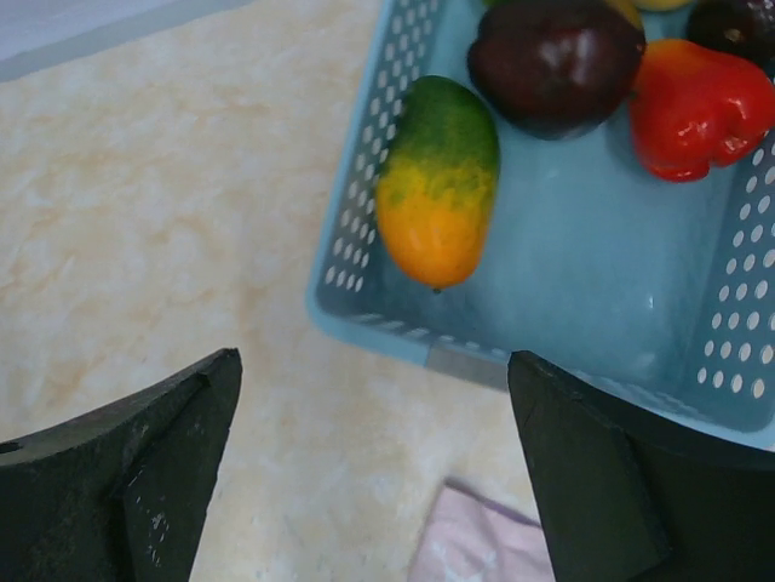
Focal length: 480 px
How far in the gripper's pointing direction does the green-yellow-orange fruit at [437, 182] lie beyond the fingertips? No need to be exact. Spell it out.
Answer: One hundred sixteen millimetres
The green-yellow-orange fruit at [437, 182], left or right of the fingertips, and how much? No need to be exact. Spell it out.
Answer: Right: twenty-nine millimetres
